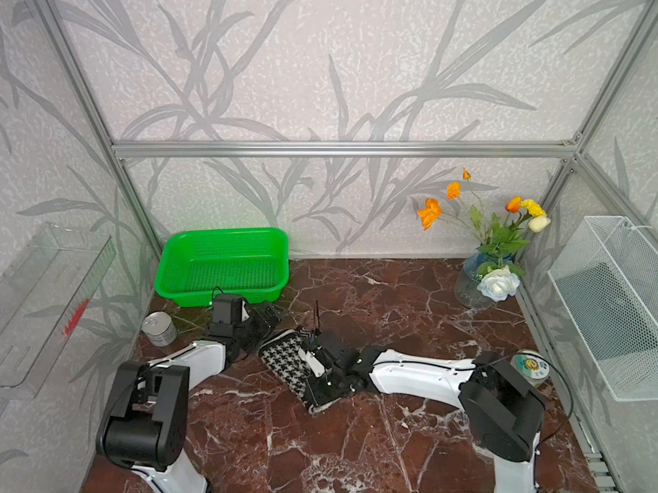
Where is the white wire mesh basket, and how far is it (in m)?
(630, 330), 0.874 m
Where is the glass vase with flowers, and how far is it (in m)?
(490, 274), 0.831 m
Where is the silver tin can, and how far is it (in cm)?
(161, 330), 98.3 cm
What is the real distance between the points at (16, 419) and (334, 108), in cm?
93.4
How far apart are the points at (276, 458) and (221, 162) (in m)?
0.762
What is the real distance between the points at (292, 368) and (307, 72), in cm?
68.1
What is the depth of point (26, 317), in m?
0.720
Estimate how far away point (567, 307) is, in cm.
84.9
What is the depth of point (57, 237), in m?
0.789
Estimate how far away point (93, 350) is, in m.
0.926
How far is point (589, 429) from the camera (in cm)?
91.8
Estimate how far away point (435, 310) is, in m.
1.100
